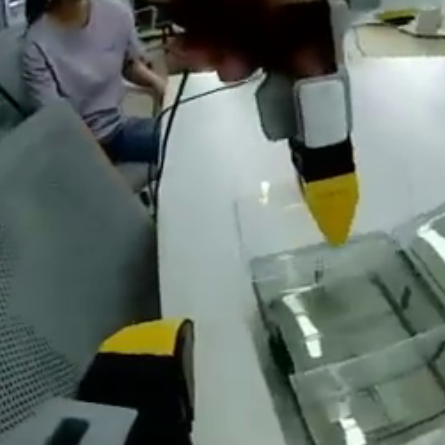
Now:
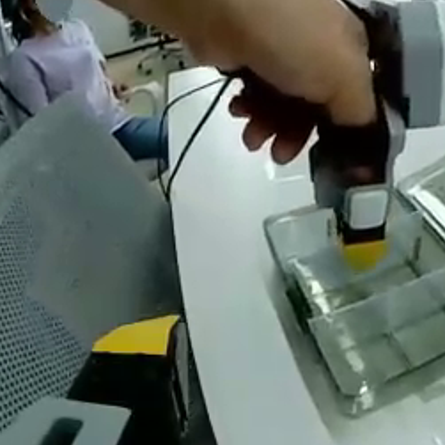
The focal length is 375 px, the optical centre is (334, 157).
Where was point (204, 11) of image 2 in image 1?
moved
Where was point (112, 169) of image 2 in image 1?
[97, 183]
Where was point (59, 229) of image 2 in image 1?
[38, 249]
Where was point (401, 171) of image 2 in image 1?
[396, 208]
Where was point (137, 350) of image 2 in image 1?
on the gripper
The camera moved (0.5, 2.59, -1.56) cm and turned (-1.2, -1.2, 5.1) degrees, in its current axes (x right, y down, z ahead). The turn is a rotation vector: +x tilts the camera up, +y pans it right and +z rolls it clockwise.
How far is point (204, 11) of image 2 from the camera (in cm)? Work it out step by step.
Match in image 1: it moved, so can't triangulate
Depth by eye ≈ 13.9 cm
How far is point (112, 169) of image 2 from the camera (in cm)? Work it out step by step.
Match in image 1: (97, 183)
Lens distortion: too large to triangulate
Depth by eye ≈ 32.0 cm
